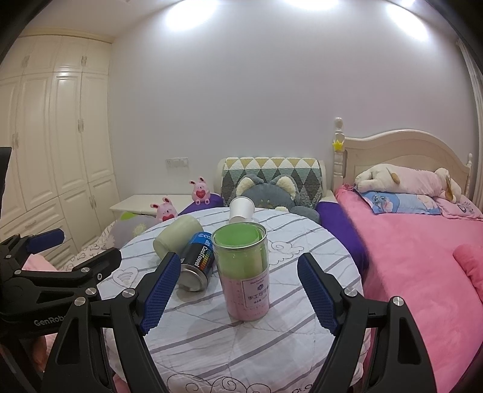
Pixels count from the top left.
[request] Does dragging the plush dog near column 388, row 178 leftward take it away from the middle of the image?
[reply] No
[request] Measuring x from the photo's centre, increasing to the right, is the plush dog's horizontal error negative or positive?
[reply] Positive
